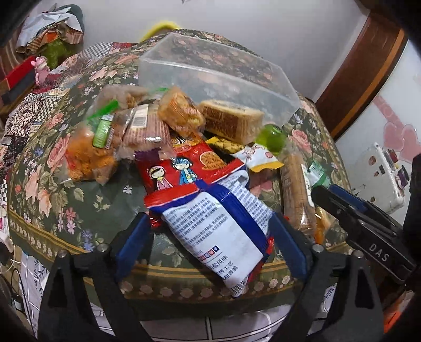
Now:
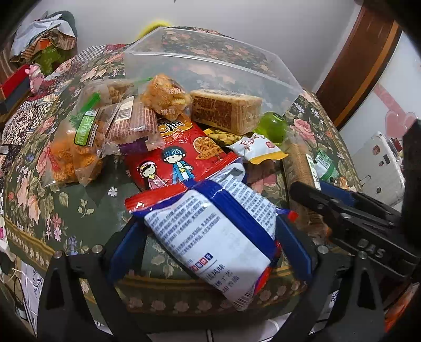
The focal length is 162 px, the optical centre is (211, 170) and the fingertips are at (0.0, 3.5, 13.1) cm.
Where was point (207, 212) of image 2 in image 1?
[218, 212]
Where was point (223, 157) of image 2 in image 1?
[227, 166]
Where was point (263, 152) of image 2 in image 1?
[262, 162]
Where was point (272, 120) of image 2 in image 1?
[271, 132]
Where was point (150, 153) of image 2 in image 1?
[161, 161]
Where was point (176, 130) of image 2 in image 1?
[185, 143]
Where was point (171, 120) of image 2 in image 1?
[183, 136]
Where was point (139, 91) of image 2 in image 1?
[152, 98]
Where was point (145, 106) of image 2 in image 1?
[160, 118]
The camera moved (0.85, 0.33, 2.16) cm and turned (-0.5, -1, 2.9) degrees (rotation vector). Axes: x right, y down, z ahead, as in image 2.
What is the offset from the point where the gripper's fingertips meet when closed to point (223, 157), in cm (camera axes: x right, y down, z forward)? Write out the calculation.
Same point in image 1: (227, 166)
Lens distortion: small
Corrected for the turn = (227, 166) rotated by (0.5, 1, -2.9) degrees = (230, 164)
Parallax in x = 230 - 223 = 7 px, too small to triangulate
Depth by eye ~ 12.4 cm
Right of the camera = (x - centre x) * depth / focal length = (223 - 211) * 12.4 / 162 = 0.9 cm
Down from the camera = (y - centre y) * depth / focal length = (157 - 170) * 12.4 / 162 = -1.0 cm
Offset = (right, down, depth) - fingertips = (0.9, -1.0, 12.4) - (0.0, 3.5, 13.1) = (0.9, -4.5, -0.7) cm
Between the fingers? no
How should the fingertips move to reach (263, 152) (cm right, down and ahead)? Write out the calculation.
Same point in image 1: (262, 162)
Lens distortion: small
Corrected for the turn = (262, 162) rotated by (0.5, 1, -2.9) degrees = (265, 158)
Parallax in y = 158 - 152 = 6 px, too small to triangulate
Depth by eye ~ 14.7 cm
Right of the camera ~ 4.9 cm
Down from the camera ~ -1.6 cm
Offset = (right, down, depth) - fingertips = (4.9, -1.6, 14.7) - (0.0, 3.5, 13.1) = (4.9, -5.1, 1.6) cm
Between the fingers? no
